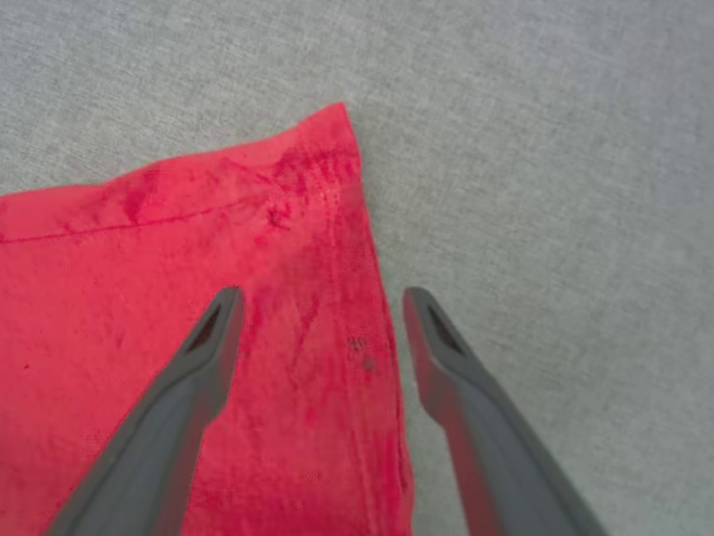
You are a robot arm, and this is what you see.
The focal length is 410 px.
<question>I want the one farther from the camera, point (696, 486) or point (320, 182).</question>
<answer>point (696, 486)</answer>
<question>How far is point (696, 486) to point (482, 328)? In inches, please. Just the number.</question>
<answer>4.8</answer>
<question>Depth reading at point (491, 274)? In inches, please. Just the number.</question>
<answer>6.5</answer>
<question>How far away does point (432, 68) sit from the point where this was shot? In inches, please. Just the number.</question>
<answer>6.5</answer>
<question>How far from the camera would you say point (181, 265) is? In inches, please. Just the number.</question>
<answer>5.8</answer>
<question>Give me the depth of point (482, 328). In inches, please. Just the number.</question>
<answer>6.5</answer>
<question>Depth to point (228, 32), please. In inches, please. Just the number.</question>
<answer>6.1</answer>
